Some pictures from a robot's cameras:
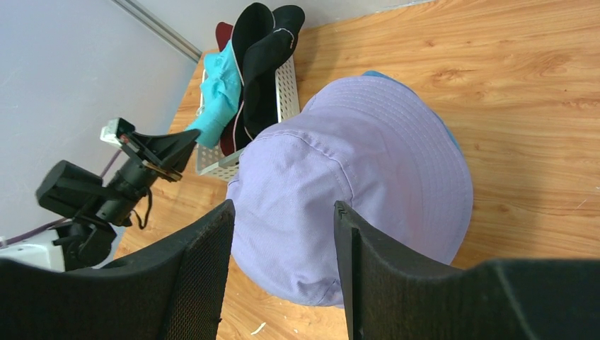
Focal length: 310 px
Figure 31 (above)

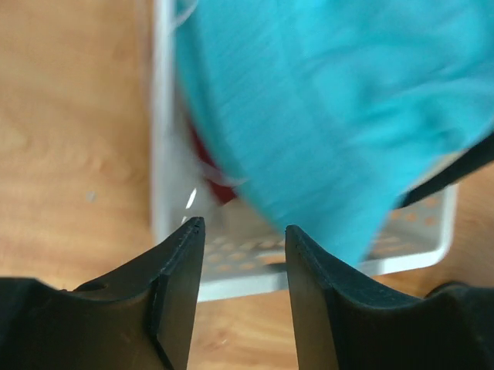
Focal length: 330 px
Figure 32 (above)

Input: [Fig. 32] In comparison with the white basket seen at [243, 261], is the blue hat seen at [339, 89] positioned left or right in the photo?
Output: Right.
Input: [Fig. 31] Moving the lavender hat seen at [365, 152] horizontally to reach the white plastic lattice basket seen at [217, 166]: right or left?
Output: Left.
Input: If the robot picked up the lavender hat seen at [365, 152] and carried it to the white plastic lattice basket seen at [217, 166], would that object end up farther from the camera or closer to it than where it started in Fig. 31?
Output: Farther.
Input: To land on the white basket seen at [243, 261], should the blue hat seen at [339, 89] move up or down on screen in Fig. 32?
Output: Down.
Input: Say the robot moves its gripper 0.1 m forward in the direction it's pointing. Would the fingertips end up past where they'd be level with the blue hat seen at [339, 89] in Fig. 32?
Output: Yes.
